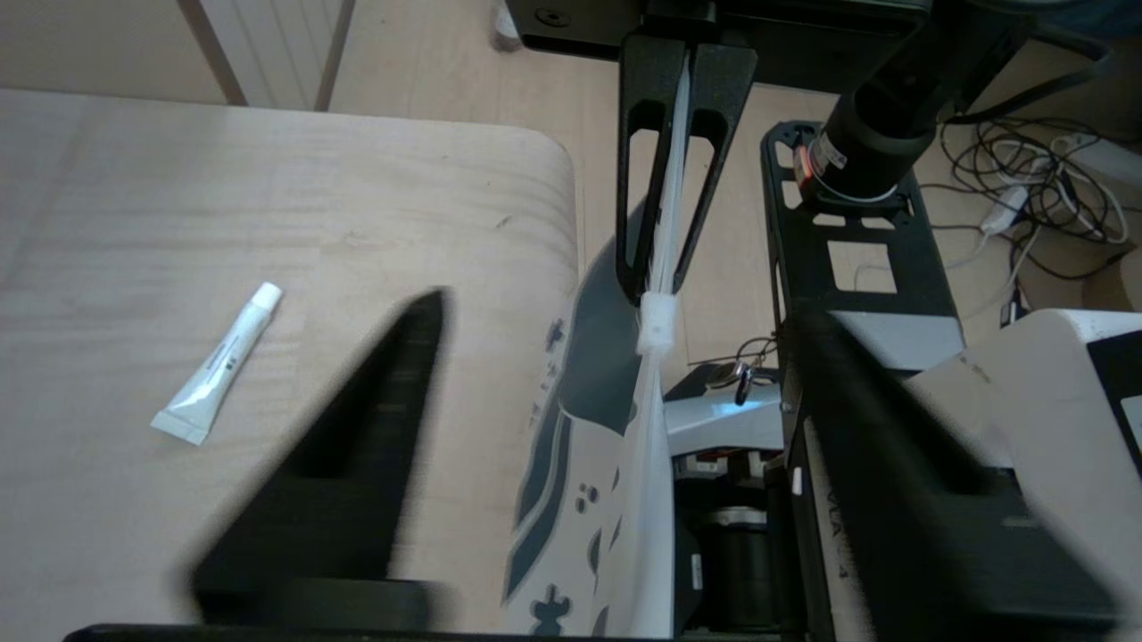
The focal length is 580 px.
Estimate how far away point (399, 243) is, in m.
0.29
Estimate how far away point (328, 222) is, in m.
0.29
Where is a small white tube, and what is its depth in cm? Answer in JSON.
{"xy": [217, 363], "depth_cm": 24.3}
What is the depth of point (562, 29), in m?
0.17
